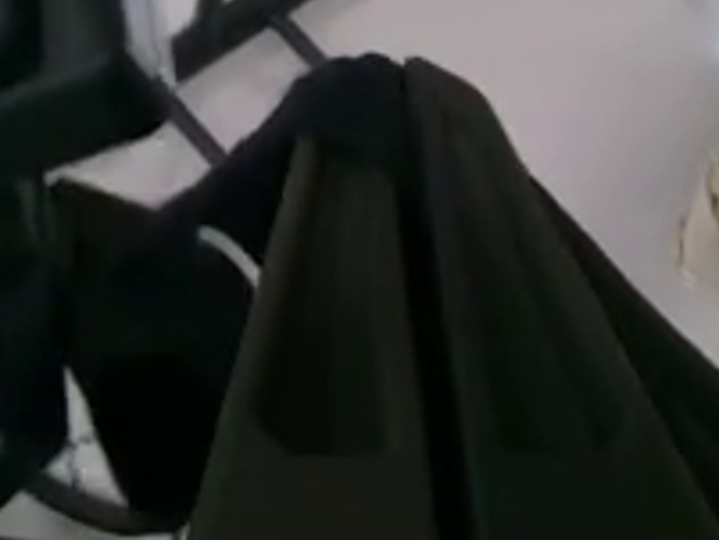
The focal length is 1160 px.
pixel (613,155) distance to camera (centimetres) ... 117.2
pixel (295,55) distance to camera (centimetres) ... 113.8
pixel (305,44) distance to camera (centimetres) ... 114.2
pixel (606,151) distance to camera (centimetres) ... 117.2
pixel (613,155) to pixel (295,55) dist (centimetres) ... 33.2
